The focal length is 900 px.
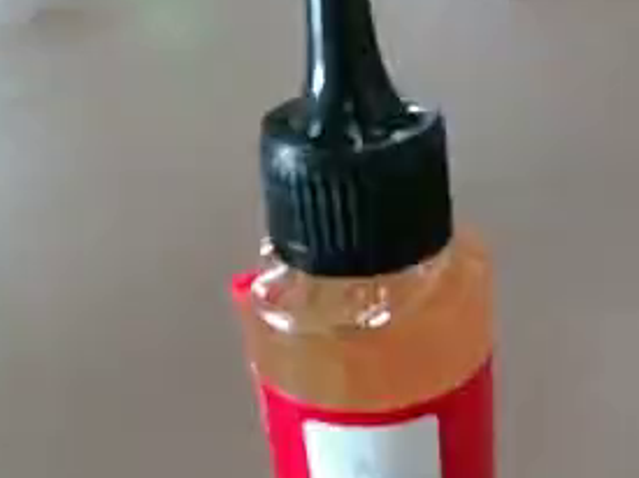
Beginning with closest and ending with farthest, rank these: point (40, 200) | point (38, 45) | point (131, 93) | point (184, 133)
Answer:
point (40, 200) → point (184, 133) → point (131, 93) → point (38, 45)

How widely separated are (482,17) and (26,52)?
27.6 centimetres

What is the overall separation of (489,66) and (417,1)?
0.407ft

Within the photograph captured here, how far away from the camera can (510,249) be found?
275mm

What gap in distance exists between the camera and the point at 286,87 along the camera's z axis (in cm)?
43.1

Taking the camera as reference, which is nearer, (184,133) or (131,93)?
(184,133)

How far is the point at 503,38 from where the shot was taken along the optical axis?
43.6 cm

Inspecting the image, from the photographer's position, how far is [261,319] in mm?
110

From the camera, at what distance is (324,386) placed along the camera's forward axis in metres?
0.107

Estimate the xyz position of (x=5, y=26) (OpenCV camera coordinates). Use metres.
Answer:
(-0.202, -0.140, 0.622)

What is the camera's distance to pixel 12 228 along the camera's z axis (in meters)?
0.359

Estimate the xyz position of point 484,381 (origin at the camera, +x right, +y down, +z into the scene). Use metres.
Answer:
(0.021, 0.018, 0.112)

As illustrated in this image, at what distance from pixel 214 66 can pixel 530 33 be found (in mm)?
163

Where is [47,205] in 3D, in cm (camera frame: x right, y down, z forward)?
(-10.4, -1.3, 36.9)

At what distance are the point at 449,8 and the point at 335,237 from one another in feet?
1.364

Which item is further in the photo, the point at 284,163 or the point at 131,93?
the point at 131,93

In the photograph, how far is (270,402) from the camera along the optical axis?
0.115m

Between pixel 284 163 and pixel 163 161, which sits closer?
pixel 284 163

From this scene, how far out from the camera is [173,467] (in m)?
0.226

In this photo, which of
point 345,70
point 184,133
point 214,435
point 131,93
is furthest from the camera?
point 131,93

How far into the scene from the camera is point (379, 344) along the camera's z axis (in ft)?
0.342

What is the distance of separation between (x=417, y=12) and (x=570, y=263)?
0.267 m

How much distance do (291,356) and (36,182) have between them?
30.7 centimetres
